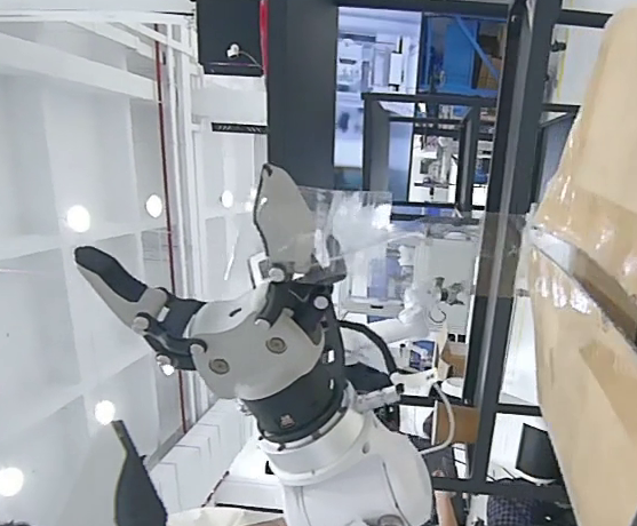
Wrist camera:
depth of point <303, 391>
around 346 millimeters
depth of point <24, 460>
around 4466 millimeters
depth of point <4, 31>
around 4462 millimeters
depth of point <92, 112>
around 5229 millimeters
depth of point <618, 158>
around 232 millimeters
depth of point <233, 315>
around 344 millimeters
